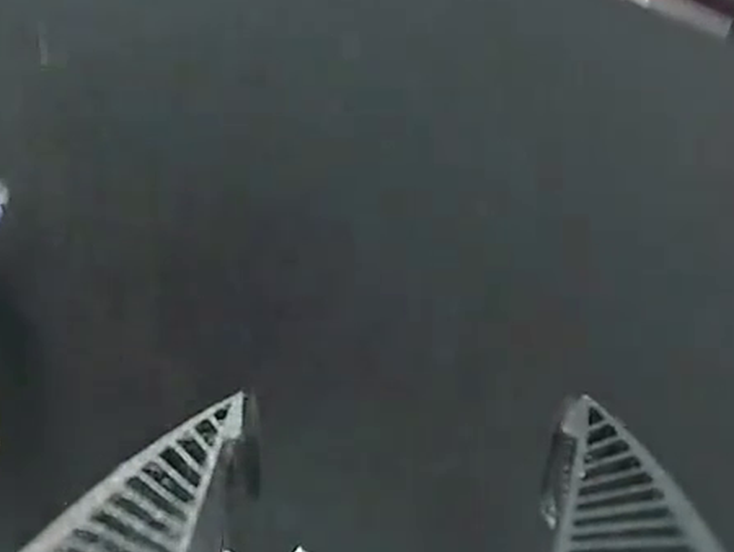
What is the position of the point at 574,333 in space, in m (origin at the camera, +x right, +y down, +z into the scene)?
(0.083, 0.023, 0.301)

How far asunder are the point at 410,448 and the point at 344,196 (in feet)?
0.350

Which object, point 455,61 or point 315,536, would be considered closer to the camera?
point 315,536

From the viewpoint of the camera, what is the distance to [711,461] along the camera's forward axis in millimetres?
288

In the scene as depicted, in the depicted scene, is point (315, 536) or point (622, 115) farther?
point (622, 115)

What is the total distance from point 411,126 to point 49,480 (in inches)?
8.13

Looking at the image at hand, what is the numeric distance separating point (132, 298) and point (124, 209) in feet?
0.125

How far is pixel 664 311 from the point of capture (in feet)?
1.033

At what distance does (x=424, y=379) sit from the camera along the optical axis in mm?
280

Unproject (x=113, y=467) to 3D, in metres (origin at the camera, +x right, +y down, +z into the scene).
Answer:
(-0.085, 0.064, 0.242)

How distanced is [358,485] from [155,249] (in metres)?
0.116

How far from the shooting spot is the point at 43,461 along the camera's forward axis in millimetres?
237

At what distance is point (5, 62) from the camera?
30.4 centimetres

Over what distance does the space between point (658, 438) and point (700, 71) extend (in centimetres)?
20.3

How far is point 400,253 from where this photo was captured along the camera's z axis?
0.302 metres

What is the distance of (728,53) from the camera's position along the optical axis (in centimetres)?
40.1

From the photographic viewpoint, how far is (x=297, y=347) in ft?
0.901

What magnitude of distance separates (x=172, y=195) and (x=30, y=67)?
8.6 centimetres

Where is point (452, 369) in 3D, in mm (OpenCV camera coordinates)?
(32, 36, 284)

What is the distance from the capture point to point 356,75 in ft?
1.117
